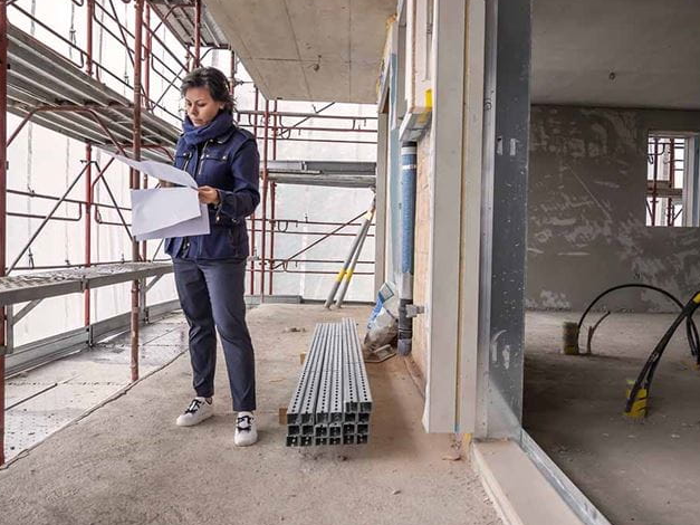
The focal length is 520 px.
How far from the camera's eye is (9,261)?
15.8ft

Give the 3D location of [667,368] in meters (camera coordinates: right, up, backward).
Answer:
(2.11, -0.70, -3.37)

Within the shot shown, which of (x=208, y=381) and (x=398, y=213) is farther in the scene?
(x=398, y=213)

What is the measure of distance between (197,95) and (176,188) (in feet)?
1.30

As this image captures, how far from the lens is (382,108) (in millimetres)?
5330

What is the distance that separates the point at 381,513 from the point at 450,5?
5.14ft

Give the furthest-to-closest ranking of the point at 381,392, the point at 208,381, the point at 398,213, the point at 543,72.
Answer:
the point at 543,72
the point at 398,213
the point at 381,392
the point at 208,381

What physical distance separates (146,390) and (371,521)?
5.15ft

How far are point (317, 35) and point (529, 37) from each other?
3.39 meters

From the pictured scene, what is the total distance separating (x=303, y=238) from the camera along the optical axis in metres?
10.6

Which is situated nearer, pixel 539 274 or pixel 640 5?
pixel 640 5

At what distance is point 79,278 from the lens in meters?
2.73

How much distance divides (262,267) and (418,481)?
20.4ft

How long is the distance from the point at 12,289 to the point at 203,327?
74 cm

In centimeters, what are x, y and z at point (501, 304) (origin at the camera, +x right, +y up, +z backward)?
(51, -14, -173)

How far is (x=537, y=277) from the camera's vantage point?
695cm

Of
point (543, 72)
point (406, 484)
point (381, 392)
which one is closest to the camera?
point (406, 484)

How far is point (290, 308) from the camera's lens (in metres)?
6.04

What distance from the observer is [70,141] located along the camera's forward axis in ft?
18.2

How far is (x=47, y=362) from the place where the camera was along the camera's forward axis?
4871mm

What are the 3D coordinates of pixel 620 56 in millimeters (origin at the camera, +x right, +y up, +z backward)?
(2703, 2060, -5079)

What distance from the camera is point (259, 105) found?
10.0 meters

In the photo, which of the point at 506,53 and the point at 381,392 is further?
the point at 381,392
